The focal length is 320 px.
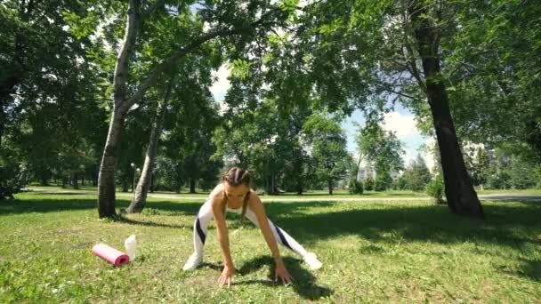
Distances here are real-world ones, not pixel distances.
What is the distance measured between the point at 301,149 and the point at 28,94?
42528mm

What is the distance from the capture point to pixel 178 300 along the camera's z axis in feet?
14.5

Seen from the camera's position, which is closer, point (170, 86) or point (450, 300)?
point (450, 300)

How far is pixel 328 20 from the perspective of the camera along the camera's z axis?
11.1 meters

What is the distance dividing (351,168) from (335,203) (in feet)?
137

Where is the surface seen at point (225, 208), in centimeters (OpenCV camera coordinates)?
(-73, 92, 515)

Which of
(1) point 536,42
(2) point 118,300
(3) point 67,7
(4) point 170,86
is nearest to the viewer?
(2) point 118,300

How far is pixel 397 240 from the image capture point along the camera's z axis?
826 centimetres

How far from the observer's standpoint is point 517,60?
264 inches

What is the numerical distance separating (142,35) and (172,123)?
6.18 m

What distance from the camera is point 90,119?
22.0 metres

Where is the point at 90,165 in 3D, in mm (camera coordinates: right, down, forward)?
(-39183, 2999, 68812)

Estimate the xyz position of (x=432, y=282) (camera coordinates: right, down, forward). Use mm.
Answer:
(2616, 2100, 5098)

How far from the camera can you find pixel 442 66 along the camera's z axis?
1307cm

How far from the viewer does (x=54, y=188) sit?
53812mm

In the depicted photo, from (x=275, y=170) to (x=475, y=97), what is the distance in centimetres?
3776

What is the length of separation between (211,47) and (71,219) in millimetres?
9380

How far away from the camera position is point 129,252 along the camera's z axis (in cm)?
604

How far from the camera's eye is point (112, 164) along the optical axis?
11.6 metres

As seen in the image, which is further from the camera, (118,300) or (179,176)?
(179,176)

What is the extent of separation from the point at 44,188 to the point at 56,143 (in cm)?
4194

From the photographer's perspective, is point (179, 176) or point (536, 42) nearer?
point (536, 42)

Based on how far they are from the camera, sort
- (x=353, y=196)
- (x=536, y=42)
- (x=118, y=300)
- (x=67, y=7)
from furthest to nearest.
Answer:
1. (x=353, y=196)
2. (x=67, y=7)
3. (x=536, y=42)
4. (x=118, y=300)
